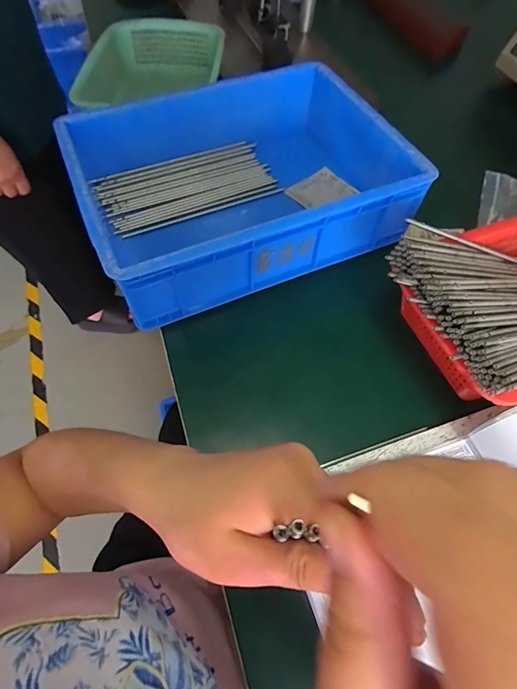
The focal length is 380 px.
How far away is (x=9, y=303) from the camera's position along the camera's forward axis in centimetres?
125.5

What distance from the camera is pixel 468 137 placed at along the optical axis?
85.9cm

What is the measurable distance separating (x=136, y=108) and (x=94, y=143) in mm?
75

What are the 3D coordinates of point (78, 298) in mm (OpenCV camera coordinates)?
(-613, -158, 1301)

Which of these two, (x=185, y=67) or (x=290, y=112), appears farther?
(x=185, y=67)

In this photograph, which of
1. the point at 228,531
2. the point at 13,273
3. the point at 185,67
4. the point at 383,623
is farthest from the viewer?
the point at 13,273

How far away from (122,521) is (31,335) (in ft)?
2.875

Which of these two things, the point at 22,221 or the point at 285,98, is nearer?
the point at 285,98

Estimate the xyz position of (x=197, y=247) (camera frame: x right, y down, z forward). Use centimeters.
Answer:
(-6.4, -10.2, 40.0)

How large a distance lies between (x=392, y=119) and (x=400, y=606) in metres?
1.028

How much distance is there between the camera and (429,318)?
381 millimetres

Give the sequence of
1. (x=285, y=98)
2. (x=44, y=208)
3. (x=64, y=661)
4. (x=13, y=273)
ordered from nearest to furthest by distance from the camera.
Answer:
(x=64, y=661), (x=285, y=98), (x=44, y=208), (x=13, y=273)

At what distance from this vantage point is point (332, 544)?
0.085 metres

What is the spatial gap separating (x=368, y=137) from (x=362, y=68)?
83.3 centimetres

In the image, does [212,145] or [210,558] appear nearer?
[210,558]

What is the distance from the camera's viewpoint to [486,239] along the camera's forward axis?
451 millimetres

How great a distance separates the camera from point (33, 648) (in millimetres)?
202

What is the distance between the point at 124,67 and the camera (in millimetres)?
688

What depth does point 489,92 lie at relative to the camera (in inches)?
31.28

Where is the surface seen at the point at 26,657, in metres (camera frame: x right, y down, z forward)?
(-0.120, 0.162, 0.197)

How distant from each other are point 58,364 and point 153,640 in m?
1.125

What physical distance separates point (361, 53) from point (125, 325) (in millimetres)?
1090

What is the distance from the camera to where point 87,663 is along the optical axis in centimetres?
21.2
